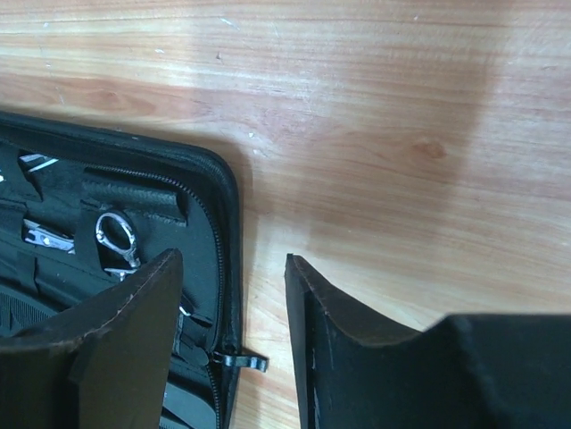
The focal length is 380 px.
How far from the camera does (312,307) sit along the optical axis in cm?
9.1

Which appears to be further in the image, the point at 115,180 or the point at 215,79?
the point at 115,180

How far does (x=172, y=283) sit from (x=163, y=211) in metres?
0.045

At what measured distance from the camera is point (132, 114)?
0.164 metres

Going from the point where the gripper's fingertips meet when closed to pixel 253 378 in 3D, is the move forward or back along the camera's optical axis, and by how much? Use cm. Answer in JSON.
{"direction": "forward", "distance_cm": 5.7}

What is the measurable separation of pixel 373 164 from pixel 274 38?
0.054 meters

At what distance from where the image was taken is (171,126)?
6.27 inches

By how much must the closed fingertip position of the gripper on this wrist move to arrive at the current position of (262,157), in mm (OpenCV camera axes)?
(12, -39, 1)

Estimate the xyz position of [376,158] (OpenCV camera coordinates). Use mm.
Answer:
(31, -19, 134)

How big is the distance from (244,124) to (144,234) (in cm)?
7.5

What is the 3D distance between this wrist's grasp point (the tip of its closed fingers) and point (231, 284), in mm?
30

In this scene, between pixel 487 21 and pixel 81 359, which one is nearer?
pixel 81 359

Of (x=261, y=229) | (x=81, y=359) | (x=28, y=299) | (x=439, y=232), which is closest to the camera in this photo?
(x=81, y=359)

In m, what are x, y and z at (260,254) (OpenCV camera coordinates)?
(-0.012, 0.018, 0.169)

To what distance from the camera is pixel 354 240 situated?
5.89 inches

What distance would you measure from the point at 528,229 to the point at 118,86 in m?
0.164

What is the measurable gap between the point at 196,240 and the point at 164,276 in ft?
0.168

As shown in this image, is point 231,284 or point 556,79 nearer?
point 556,79

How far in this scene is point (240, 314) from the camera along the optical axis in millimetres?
184

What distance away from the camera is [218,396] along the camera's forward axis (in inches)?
7.67

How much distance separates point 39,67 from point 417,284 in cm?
19.6

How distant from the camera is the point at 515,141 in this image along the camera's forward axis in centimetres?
11.7

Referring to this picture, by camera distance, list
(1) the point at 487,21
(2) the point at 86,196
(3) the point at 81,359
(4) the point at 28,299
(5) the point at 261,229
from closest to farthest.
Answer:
(3) the point at 81,359 → (1) the point at 487,21 → (5) the point at 261,229 → (2) the point at 86,196 → (4) the point at 28,299

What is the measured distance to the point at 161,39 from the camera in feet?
0.474

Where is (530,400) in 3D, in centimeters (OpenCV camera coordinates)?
(1.9, 1.5, 3.2)

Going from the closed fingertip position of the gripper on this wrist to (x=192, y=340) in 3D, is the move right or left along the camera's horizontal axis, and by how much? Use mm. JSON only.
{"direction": "left", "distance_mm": 28}

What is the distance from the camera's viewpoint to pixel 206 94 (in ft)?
0.482
